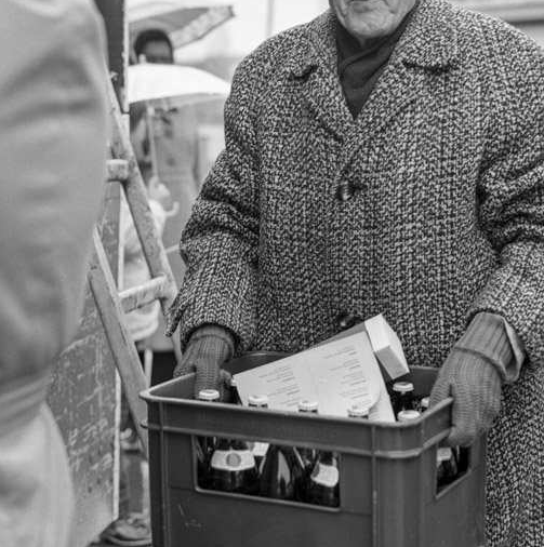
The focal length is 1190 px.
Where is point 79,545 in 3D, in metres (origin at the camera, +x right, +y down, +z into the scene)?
(-0.74, 1.05, 4.67)

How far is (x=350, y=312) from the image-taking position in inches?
105

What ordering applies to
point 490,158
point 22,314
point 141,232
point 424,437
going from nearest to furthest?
1. point 22,314
2. point 424,437
3. point 490,158
4. point 141,232

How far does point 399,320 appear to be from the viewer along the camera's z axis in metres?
2.62

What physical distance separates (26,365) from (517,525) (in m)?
1.55

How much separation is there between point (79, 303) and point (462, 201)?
1230mm

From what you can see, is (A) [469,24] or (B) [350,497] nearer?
(B) [350,497]

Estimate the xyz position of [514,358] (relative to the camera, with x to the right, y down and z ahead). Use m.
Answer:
(0.50, 0.18, 2.46)

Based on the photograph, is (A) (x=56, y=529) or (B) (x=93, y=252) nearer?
(A) (x=56, y=529)

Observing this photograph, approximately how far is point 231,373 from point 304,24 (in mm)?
905

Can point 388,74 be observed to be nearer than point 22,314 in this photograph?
No

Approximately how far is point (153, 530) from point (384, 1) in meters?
1.25

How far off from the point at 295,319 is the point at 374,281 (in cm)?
23

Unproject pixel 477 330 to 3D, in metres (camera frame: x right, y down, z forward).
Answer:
(0.42, 0.12, 2.43)

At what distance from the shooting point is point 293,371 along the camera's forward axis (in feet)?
8.03

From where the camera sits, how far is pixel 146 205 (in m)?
3.44

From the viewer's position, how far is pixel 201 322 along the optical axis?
8.72 feet

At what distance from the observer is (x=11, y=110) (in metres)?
1.33

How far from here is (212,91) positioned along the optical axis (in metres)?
6.09

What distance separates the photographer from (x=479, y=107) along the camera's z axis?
2566mm

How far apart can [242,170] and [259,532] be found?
3.11 ft

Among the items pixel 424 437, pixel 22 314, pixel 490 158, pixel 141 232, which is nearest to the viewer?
pixel 22 314

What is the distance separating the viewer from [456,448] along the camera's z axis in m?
2.45
